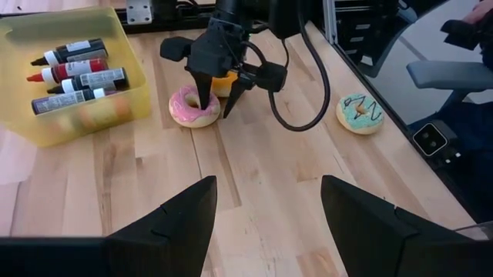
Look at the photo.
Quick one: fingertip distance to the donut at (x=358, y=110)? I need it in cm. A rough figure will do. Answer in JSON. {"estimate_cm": 37}
